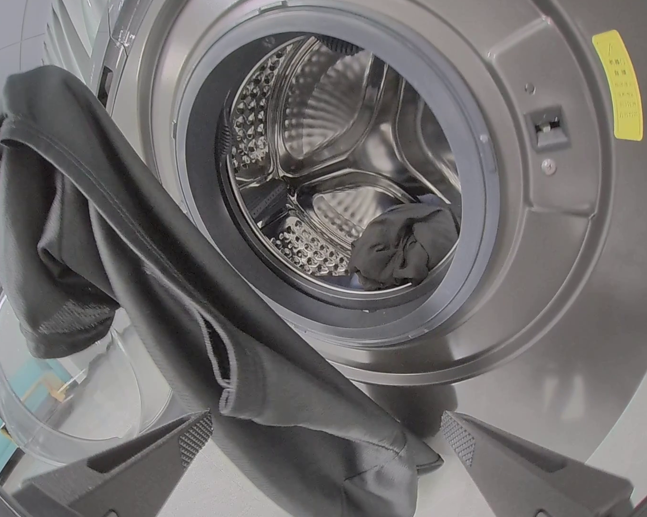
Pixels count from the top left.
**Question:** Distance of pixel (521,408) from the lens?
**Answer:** around 19.1 centimeters

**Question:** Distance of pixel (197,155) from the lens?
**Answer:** around 25.3 centimeters

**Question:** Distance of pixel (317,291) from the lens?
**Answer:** around 35.4 centimeters

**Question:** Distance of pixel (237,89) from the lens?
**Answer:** around 22.6 centimeters

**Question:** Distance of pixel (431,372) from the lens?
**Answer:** around 23.7 centimeters

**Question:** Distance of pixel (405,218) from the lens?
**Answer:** around 27.1 centimeters

